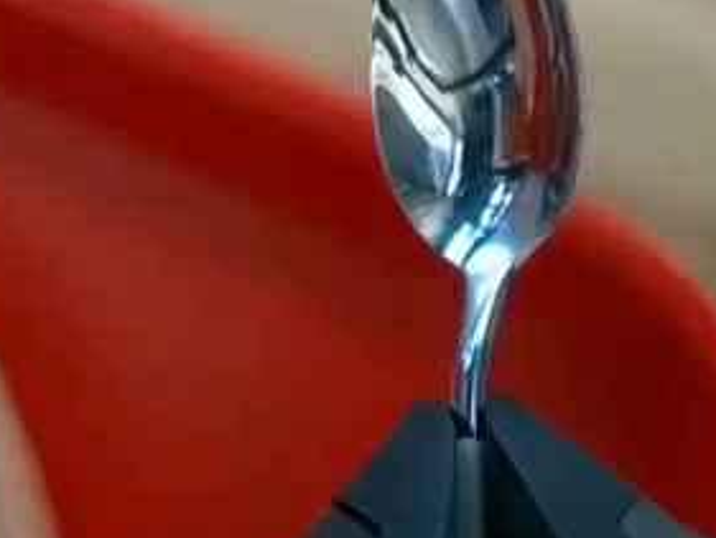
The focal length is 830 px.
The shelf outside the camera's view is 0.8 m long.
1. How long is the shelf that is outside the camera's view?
The shelf is 0.8 m long.
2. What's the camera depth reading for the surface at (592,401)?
16.7 cm, roughly.
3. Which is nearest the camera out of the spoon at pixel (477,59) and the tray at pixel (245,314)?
The spoon is closer.
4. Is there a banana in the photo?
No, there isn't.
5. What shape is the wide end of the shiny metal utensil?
It is a rounded oval.
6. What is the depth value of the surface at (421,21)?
Depth: 11.4 cm.
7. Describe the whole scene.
A dark gripper holds a shiny metal spoon by its handle, with the bowl of the spoon pointing toward the top of the photo. Behind it is a blurry, smooth red object with a curved edge, resting against a beige background.
